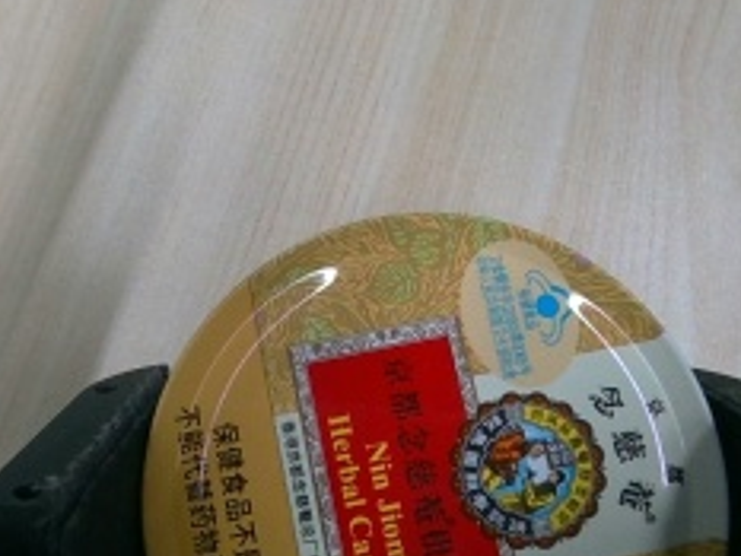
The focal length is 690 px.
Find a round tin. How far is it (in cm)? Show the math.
Pixel: (437, 474)
Endpoints: (147, 479), (723, 479)
Size in pixels = 723 − 147 = 576 px
Actual size ≈ 6.6 cm
Distance from the camera = focal length × actual size ÷ size in pixels = 690 × 6.6 ÷ 576 = 7.9 cm
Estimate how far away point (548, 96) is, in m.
0.140
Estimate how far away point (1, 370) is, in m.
0.122
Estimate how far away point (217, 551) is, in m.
0.077
